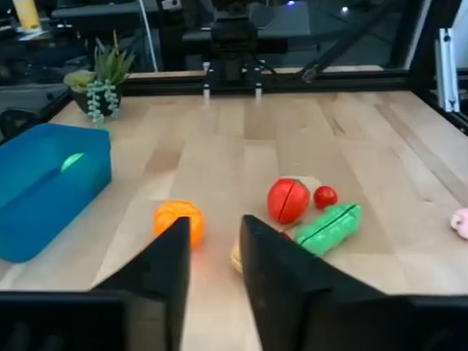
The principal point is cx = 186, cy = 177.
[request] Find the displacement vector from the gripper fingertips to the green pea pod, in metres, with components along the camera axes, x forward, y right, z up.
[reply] (0.179, 0.114, -0.033)
